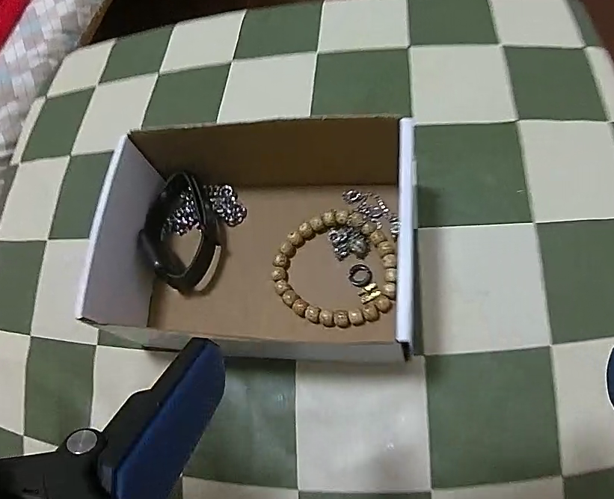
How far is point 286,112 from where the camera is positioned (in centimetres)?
33.0

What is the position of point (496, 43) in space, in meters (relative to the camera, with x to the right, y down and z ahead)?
(0.145, -0.165, 0.317)

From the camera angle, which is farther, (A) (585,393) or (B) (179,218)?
(B) (179,218)

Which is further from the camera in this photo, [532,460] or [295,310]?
[295,310]

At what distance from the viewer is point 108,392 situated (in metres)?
0.284

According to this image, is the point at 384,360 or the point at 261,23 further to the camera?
the point at 261,23

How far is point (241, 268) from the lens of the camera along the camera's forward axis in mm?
292

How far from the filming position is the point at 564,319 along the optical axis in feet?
0.775

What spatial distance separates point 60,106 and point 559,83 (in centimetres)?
45.3

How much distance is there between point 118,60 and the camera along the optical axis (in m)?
0.403

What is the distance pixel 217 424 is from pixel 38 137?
1.059 feet

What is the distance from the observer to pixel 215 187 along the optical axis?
312 mm

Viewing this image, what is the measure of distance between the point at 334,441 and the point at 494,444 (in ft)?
0.290

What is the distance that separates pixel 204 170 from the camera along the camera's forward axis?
29.8 cm

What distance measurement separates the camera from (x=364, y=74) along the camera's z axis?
0.329 m

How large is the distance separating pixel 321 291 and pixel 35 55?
0.468 metres

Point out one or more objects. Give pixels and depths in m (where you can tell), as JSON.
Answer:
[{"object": "wooden bead bracelet", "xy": [298, 292]}, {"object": "black strap bracelet", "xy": [179, 260]}, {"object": "open cardboard box", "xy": [118, 218], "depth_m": 0.263}, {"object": "green-and-white checkered table", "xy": [479, 420], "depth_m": 0.229}, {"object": "dark ring", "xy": [359, 274]}, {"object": "silver chain", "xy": [227, 207]}]

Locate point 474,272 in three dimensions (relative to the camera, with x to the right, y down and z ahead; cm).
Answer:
(9.8, 1.5, 26.0)
